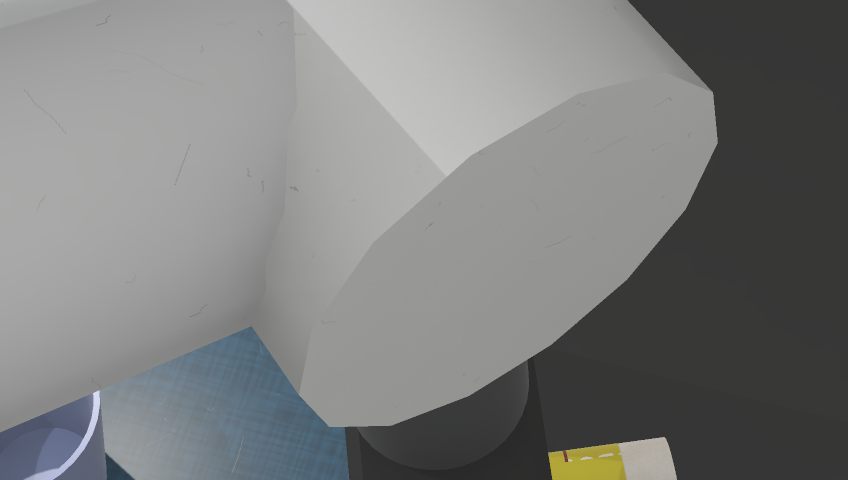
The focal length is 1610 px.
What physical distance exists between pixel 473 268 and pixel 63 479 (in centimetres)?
53.2

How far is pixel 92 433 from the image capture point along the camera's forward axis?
0.75 metres

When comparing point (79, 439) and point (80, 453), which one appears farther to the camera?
point (79, 439)

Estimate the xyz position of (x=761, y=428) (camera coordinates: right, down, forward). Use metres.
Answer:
(0.315, 0.176, 1.502)

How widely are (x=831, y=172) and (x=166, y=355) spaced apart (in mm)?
1465

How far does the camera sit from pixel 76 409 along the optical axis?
2.702 ft

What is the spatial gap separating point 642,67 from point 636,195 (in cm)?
3.6

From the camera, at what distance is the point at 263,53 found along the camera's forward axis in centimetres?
24.3

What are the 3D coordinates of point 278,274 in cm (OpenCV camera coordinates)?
(-2.2, 0.5, 24.6)

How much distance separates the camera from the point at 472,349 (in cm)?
28.6

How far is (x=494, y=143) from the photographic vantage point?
0.23 m

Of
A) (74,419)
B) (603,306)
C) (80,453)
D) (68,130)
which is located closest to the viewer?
(68,130)

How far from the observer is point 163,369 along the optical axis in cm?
86.9

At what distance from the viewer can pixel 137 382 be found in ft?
2.84

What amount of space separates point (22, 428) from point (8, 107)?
0.65m

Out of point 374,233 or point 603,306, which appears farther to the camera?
point 603,306

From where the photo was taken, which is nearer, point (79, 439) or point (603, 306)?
point (79, 439)

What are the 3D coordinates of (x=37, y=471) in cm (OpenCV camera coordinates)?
(-20.1, 12.0, 83.6)

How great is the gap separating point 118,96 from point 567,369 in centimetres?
132.4

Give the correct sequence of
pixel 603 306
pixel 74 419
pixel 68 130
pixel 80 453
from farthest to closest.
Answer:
pixel 603 306 → pixel 74 419 → pixel 80 453 → pixel 68 130

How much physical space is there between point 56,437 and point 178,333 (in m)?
0.62

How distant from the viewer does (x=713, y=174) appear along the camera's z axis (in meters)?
1.64

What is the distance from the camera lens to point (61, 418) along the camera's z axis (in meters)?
0.84
